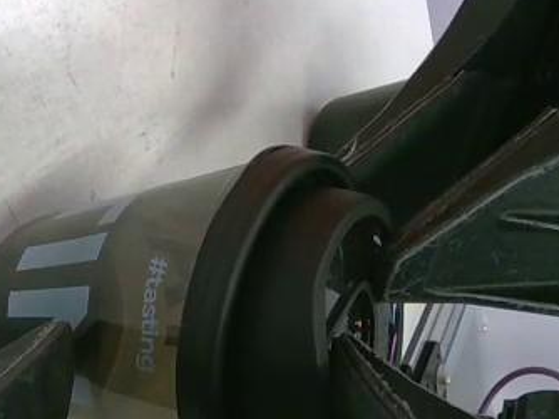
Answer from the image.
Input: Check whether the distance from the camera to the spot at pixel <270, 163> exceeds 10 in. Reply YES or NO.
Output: NO
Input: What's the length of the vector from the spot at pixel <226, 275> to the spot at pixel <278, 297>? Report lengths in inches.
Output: 0.4 in
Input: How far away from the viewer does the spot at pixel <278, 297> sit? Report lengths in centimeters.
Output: 12.7 cm
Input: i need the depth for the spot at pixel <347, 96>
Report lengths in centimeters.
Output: 38.5 cm
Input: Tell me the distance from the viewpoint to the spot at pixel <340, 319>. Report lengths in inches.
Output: 5.8 in
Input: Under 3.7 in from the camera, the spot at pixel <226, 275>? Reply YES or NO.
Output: NO
